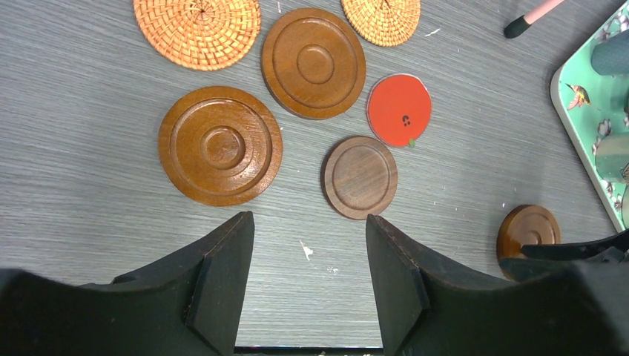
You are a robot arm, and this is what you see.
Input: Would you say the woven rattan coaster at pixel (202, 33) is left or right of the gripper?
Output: Left.
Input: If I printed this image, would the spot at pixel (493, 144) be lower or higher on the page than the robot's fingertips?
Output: Higher.
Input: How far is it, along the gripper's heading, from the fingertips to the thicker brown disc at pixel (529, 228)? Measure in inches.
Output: 5.6 in.
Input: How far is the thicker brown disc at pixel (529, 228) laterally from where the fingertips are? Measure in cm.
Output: 29.4 cm to the right.
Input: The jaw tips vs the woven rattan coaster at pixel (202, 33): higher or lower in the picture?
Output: Lower.
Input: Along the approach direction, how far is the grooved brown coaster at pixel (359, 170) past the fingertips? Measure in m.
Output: 0.147 m.
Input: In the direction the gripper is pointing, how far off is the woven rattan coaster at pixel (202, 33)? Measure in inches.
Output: 8.0 in.
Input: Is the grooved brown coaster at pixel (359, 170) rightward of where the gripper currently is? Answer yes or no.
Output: Yes.
